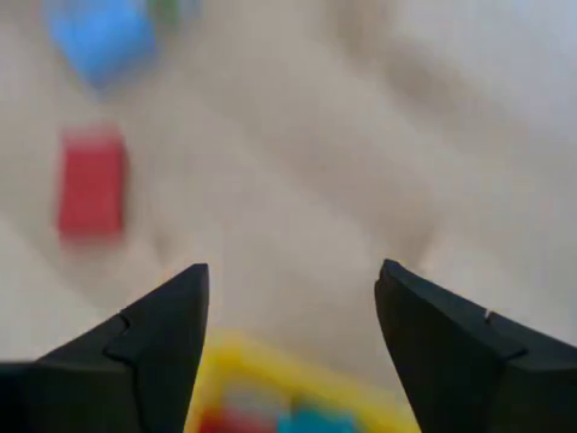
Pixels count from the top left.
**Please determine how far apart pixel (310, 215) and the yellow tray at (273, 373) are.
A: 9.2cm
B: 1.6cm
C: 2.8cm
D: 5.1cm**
A

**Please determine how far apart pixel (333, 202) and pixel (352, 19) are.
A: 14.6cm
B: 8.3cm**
A

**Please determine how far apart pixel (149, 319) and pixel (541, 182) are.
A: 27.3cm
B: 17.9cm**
A

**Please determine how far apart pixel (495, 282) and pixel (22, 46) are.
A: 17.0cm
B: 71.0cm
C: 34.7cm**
C

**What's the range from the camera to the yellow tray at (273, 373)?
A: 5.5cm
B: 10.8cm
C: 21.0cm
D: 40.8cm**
C

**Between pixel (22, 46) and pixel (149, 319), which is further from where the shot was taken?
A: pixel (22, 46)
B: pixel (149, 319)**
A

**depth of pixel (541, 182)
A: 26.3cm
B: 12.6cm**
A

